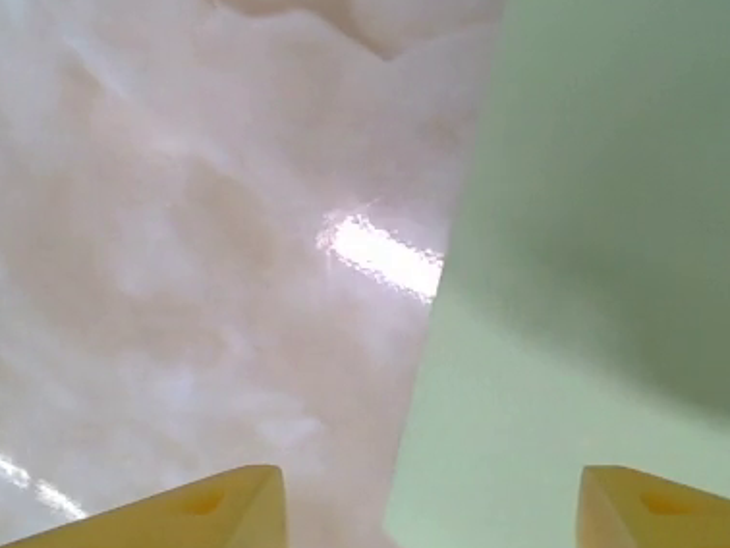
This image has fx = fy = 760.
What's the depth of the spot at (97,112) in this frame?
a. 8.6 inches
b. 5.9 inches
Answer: b
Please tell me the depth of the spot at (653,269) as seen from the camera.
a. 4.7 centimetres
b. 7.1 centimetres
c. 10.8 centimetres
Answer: c
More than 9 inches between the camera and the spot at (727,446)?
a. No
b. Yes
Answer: a
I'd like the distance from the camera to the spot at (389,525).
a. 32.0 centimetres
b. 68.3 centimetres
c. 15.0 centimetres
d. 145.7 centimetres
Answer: c
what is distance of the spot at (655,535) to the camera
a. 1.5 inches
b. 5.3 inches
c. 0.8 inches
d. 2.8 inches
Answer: d
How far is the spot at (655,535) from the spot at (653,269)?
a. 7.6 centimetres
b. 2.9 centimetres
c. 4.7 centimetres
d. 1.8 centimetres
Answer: c
